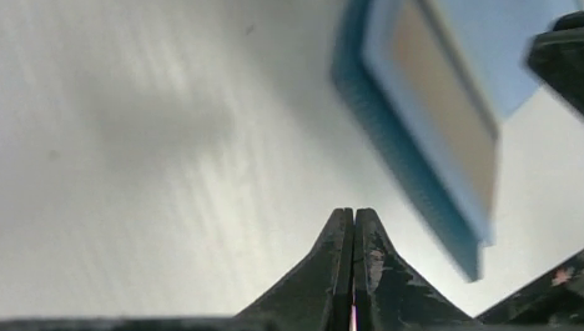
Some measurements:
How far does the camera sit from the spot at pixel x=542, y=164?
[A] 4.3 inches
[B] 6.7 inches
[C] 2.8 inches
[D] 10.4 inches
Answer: D
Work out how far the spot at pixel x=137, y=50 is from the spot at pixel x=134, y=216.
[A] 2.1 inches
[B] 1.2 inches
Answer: A
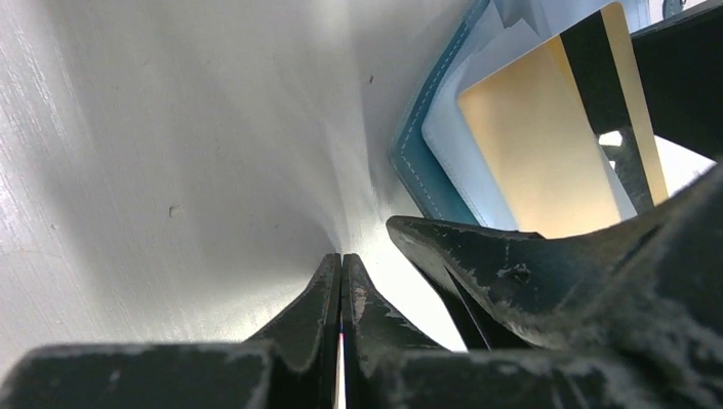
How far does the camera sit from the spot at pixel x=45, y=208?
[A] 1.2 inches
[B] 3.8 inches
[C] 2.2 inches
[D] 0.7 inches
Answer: B
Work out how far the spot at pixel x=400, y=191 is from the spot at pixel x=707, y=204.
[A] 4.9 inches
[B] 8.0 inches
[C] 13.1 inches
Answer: A
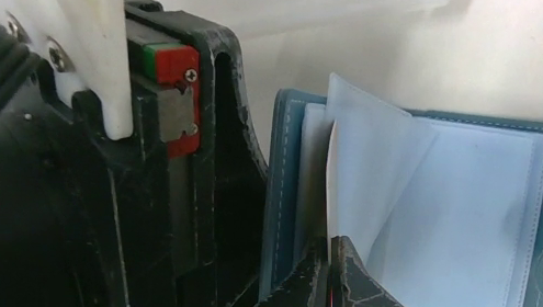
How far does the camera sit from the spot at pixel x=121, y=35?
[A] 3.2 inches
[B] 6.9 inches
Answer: A
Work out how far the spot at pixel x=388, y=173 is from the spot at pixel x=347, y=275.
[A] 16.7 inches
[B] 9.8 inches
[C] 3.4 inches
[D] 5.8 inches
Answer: C
